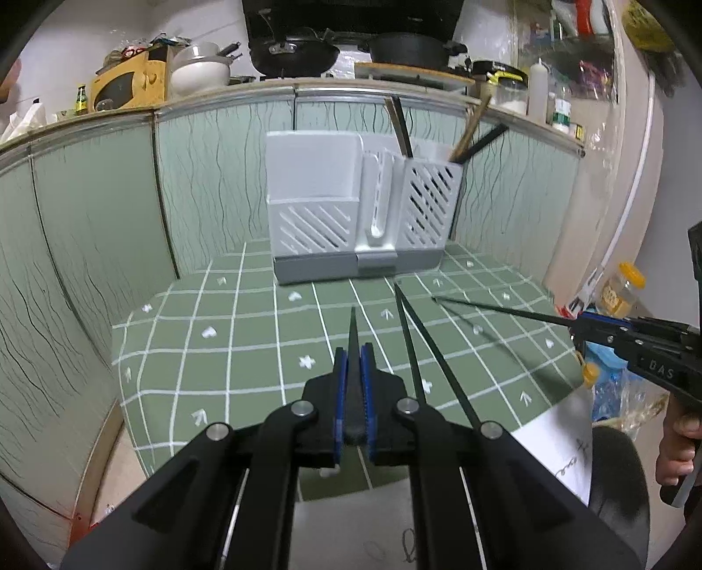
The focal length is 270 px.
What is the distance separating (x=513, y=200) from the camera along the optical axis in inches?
25.93

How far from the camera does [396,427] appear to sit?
6.6cm

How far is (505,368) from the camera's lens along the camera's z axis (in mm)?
242

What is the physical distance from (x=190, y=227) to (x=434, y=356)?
2.638 ft

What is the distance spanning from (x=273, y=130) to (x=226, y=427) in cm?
70.9

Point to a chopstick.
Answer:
(352, 333)

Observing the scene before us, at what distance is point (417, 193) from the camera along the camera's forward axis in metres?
0.31

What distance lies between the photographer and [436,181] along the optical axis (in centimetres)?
30.2

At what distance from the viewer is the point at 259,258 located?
39.3 cm

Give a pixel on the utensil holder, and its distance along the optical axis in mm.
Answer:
[355, 210], 303 mm

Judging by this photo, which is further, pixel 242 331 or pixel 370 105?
pixel 370 105

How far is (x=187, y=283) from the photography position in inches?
12.40

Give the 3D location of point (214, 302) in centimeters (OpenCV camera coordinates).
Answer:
(-16.4, 1.3, 29.4)

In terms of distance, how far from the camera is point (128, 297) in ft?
1.88

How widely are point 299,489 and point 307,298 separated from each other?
21.3 centimetres

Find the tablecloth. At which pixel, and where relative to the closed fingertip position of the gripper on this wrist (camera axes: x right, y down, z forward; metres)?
(246, 350), offset (-0.101, 0.023, 0.111)

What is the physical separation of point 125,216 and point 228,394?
674mm

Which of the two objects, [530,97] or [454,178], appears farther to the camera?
[530,97]

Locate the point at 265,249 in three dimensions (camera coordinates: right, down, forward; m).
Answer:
(-0.139, -0.068, 0.417)

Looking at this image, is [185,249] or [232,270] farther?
[185,249]
